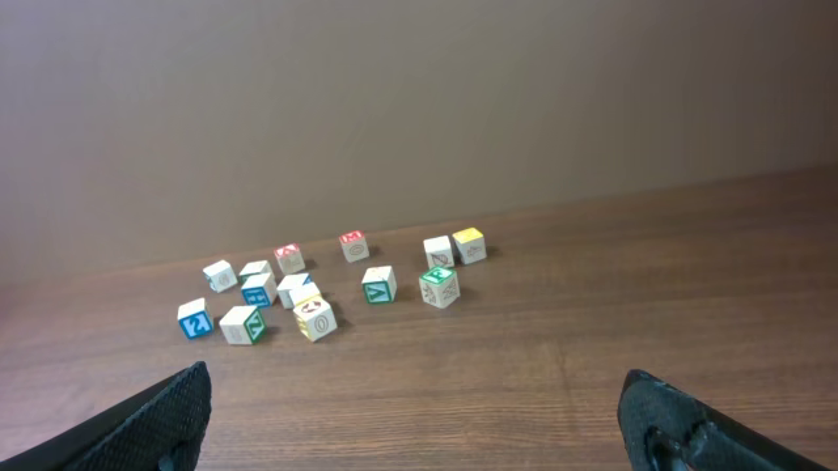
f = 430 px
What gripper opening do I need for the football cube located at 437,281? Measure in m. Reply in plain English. Width-wise, the football cube located at 437,281 comes in at 0.038 m.
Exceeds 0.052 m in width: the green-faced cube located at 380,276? No.
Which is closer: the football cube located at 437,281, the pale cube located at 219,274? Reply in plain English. Depth-wise, of the football cube located at 437,281 and the pale cube located at 219,274, the nearer is the football cube.
